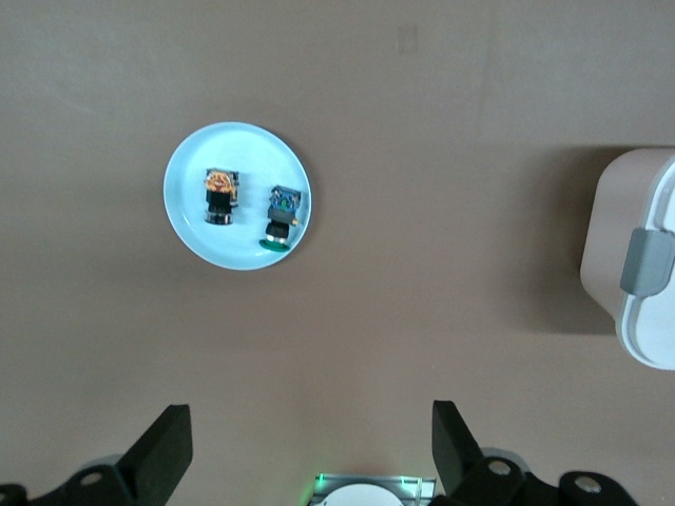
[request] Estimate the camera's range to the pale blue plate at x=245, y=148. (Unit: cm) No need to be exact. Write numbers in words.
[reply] Fifty centimetres
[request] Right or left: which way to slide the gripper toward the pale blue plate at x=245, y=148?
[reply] Left
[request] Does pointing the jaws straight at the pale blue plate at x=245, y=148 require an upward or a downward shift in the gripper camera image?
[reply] Up
